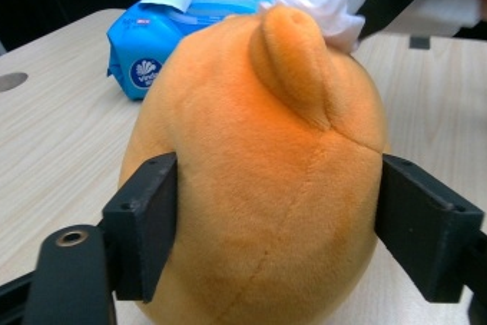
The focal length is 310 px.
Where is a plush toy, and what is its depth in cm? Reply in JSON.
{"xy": [267, 146], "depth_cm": 7.9}
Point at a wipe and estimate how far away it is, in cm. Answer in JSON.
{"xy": [320, 6], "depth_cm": 9.7}
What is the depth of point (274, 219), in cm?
7.8
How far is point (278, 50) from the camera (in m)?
0.075
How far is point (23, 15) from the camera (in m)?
1.637
